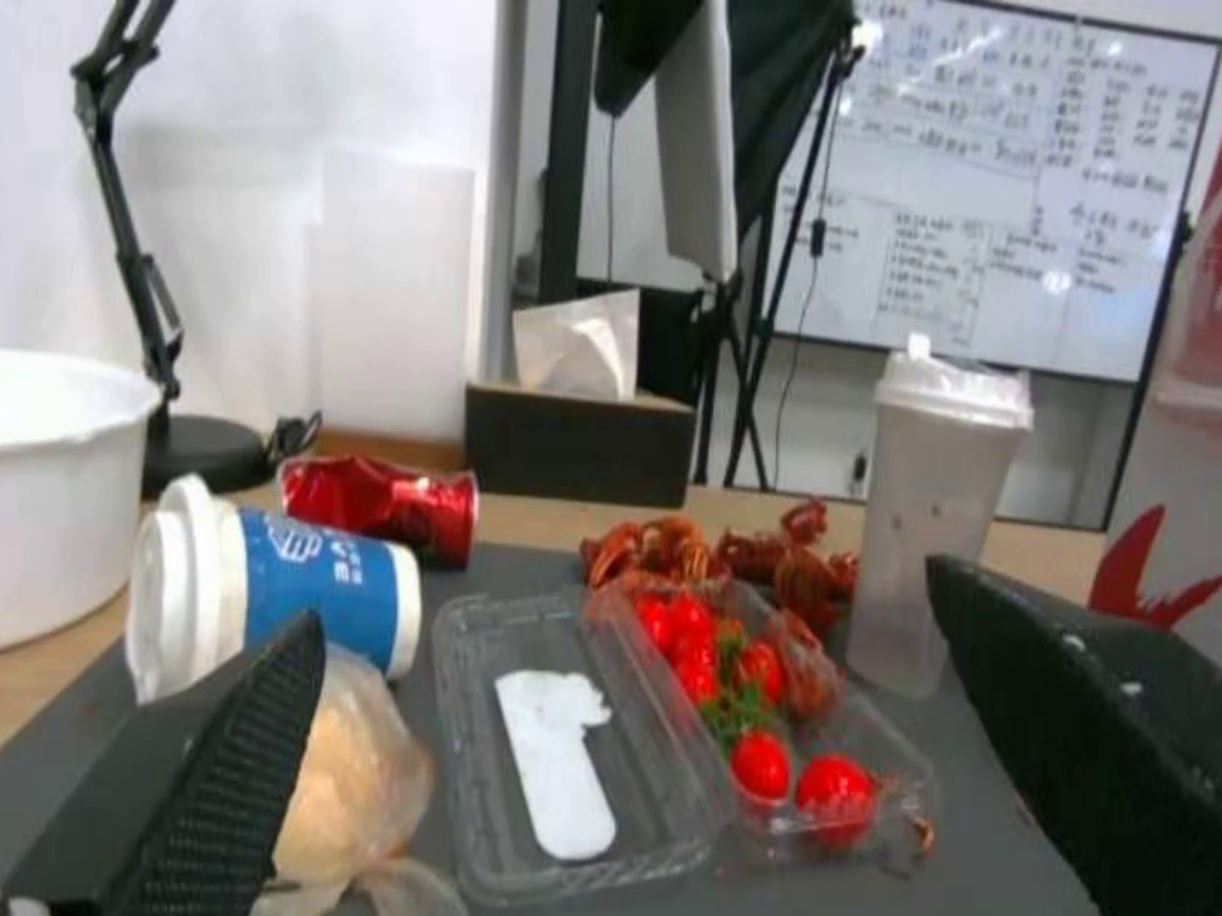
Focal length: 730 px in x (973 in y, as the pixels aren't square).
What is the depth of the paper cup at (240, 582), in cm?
33.7
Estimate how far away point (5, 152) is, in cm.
73.6
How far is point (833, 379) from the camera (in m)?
2.778
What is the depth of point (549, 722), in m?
0.373
